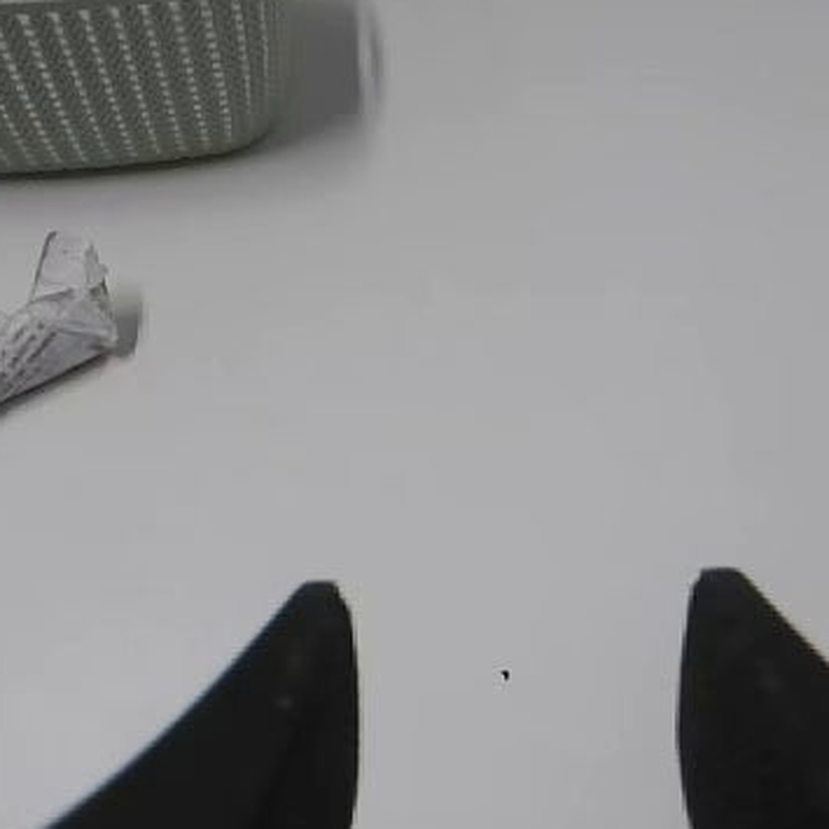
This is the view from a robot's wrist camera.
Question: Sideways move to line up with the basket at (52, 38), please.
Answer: Left: 17.0 cm

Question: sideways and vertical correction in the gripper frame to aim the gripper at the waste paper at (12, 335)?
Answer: Left: 17.8 cm, then down: 6.8 cm

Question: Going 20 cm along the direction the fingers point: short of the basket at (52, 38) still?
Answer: Yes

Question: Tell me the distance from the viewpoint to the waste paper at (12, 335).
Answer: 41.4 cm

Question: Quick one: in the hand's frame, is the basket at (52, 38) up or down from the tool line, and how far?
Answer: Up: 2.7 cm

